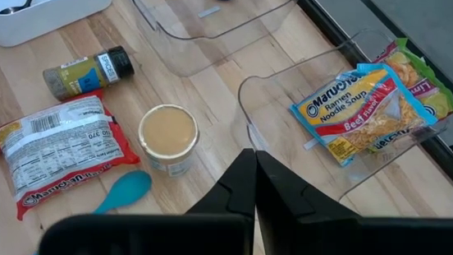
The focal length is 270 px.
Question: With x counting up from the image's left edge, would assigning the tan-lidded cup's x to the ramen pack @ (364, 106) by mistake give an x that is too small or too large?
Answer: Too small.

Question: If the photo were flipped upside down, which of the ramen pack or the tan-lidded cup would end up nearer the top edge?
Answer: The tan-lidded cup.

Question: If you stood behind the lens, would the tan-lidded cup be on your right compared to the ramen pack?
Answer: No.

